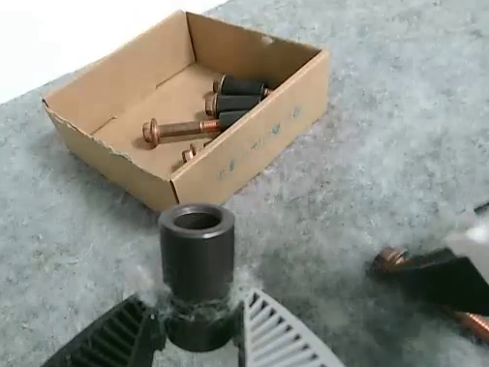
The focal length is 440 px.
Query: Please report the distance between the lens and the cardboard box.
Result: roughly 38.9 centimeters
Query: need width of the cardboard box
Result: roughly 16.8 centimeters
